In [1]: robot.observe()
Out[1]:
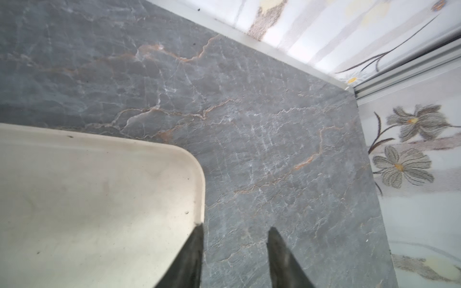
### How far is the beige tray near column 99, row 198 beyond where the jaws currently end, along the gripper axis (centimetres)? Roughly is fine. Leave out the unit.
3

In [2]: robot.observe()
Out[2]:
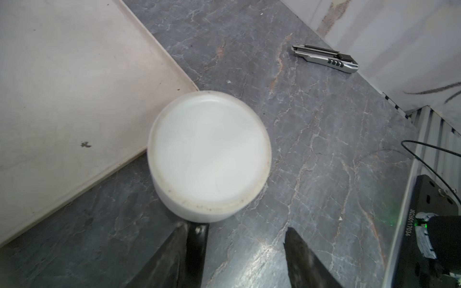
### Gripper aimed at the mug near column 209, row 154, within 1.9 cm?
no

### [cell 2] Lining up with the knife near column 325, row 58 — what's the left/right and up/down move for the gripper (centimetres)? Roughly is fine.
right by 18, up by 8

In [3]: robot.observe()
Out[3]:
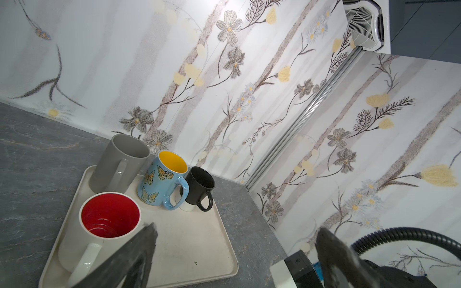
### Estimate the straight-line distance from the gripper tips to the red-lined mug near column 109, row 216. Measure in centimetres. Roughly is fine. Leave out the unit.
31

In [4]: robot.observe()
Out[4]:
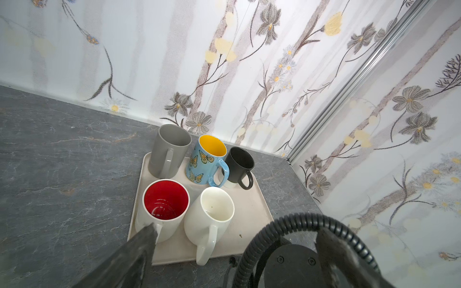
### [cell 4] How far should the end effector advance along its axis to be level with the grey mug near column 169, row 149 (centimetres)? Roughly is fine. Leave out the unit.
26

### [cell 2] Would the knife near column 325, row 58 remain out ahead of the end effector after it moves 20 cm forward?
yes

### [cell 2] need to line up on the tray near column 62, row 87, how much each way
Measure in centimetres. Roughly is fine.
left by 18, up by 6

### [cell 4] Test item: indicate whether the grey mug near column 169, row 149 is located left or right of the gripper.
left

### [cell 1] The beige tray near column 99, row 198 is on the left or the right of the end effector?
left

